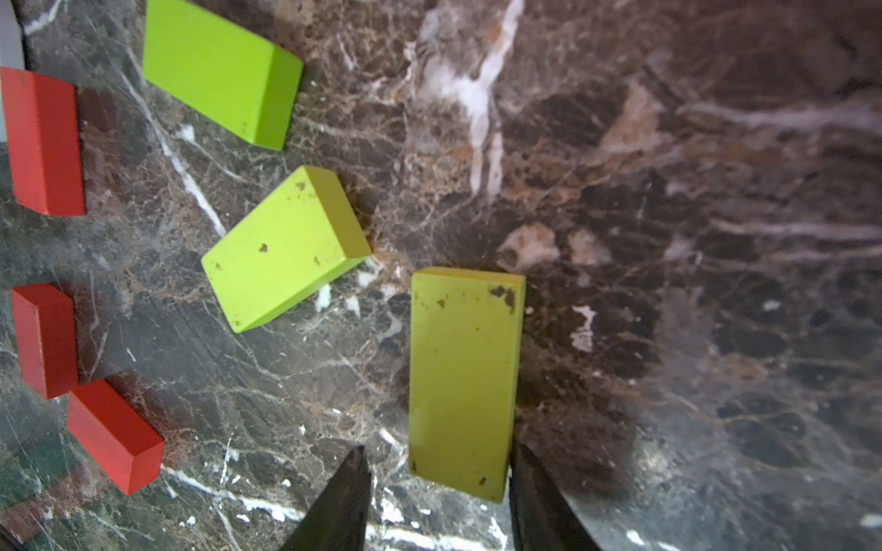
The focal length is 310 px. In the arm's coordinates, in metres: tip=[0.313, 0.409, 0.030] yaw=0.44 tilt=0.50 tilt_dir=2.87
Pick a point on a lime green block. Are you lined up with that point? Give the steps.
Lime green block: pixel (463, 382)
Spot straight below the gripper: (438, 459)
Offset right in the picture ~ 0.009 m
Offset up in the picture ~ 0.027 m
Picture right, in the arm's axes = (cos(yaw), sin(yaw)) = (cos(0.44), sin(0.44)) = (0.905, 0.426)
Picture up, in the arm's axes = (-sin(yaw), cos(yaw)) = (-0.426, 0.905)
Move = offset right * picture right + offset up * picture up = 0.009 * (0.905, 0.426) + 0.027 * (-0.426, 0.905) = (-0.003, 0.028) m
Target = tip + move = (0.313, 0.409) + (-0.003, 0.028) = (0.310, 0.437) m
Distance to move = sqrt((-0.003)**2 + 0.028**2) = 0.028 m
Lined up (within 0.02 m)? 0.028 >= 0.02, so no
